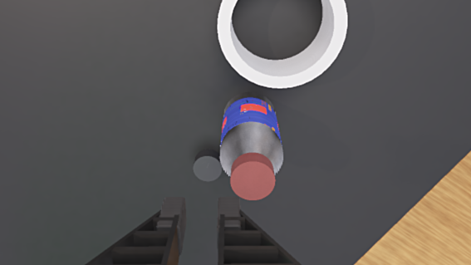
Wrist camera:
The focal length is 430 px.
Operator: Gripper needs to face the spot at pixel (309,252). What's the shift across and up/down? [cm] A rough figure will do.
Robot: 9 cm to the right, 19 cm down
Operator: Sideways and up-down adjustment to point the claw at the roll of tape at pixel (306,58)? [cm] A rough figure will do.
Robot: 7 cm to the right, 2 cm up
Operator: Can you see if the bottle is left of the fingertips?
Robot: No
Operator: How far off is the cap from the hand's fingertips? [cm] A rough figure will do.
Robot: Approx. 23 cm
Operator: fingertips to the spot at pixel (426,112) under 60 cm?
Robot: Yes
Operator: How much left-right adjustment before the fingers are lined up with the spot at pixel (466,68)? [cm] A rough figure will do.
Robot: 21 cm to the right
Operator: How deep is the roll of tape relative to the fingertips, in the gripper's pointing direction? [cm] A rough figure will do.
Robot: Approx. 19 cm
